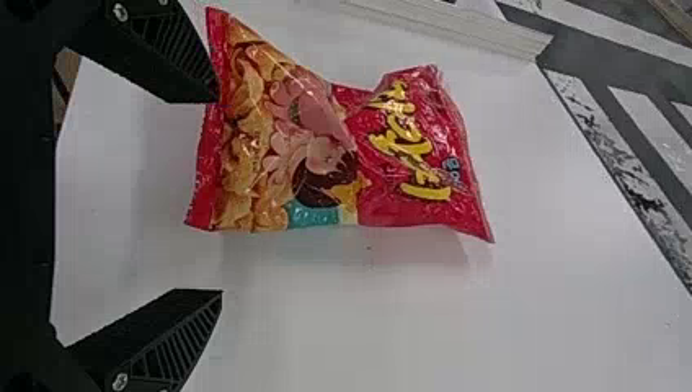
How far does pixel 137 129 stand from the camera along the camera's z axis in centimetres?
25.2

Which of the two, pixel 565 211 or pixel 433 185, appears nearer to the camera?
pixel 433 185

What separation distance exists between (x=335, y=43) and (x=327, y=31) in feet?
0.07

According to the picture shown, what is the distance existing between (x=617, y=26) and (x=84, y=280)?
17.142ft

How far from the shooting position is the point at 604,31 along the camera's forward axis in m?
3.61

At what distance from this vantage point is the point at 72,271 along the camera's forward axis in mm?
191

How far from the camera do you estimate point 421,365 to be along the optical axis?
0.24m

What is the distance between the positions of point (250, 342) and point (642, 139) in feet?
10.29

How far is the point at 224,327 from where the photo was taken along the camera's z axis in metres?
0.20

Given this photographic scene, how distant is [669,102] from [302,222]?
419.4 cm

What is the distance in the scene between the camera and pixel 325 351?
0.22 m

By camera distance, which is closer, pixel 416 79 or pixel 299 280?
pixel 299 280

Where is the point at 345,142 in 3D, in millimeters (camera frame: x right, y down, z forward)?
(-4, -34, 231)

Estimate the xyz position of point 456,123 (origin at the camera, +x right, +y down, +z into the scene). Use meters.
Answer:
(0.092, -0.063, 0.313)

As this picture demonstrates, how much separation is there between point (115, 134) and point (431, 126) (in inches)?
9.21

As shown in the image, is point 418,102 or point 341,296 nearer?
point 341,296

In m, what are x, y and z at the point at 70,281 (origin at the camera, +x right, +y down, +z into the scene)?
(-0.151, 0.047, 0.188)

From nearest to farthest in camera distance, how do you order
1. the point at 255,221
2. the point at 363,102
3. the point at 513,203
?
the point at 255,221, the point at 363,102, the point at 513,203

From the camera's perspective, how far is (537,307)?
0.989ft

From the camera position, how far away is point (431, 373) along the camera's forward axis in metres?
0.24

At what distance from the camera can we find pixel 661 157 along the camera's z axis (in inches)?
96.20

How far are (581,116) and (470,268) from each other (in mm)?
2546

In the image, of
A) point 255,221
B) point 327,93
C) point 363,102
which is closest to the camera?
point 255,221
